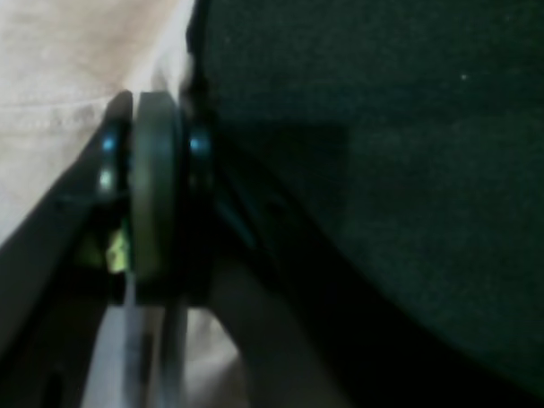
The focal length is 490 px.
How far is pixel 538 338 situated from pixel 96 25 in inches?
5.95

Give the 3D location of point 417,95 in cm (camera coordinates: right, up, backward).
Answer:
(3.7, 2.9, -14.1)

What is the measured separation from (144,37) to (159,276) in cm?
6.3

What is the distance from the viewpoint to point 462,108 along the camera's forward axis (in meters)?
0.143

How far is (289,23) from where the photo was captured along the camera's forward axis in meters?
0.133

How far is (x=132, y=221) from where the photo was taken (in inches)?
3.50

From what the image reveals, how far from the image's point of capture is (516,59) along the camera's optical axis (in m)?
0.142

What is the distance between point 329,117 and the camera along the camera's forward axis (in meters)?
0.140

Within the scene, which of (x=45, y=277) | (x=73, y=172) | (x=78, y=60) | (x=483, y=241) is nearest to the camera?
(x=45, y=277)

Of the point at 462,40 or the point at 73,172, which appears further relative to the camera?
the point at 462,40

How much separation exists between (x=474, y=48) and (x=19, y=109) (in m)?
0.120

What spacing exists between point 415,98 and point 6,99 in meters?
0.109

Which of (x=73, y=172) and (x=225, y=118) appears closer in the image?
(x=73, y=172)

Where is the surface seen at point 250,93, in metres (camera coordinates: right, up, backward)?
(-0.006, 0.030, -0.136)

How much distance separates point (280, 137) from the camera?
0.140 m

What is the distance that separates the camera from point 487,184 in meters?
0.149

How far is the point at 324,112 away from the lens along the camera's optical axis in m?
0.139

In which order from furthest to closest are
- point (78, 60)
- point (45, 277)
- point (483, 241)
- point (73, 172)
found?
point (483, 241), point (78, 60), point (73, 172), point (45, 277)

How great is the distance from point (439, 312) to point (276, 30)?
0.093 meters

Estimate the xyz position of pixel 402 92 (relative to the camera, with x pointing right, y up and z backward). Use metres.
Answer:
(0.034, 0.030, -0.140)

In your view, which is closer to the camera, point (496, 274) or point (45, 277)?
point (45, 277)

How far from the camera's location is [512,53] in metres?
0.141

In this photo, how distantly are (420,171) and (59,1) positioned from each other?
0.107 meters
